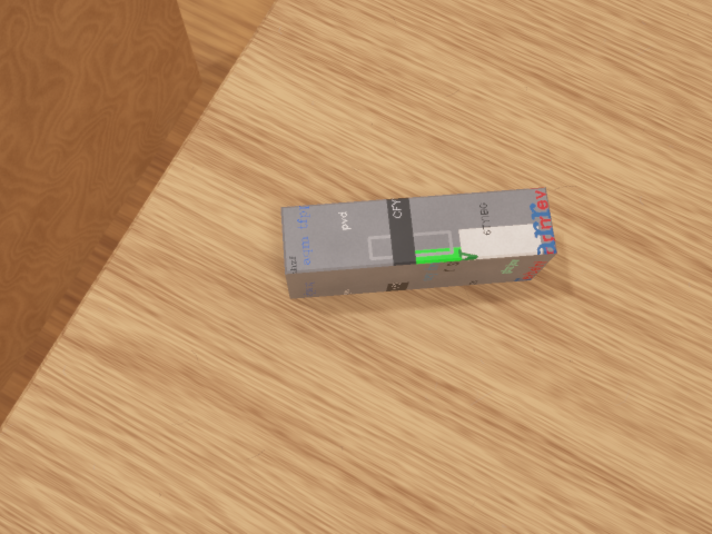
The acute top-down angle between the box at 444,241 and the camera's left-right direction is 5°.
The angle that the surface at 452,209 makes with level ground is 0°.
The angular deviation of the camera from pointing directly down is 15°.
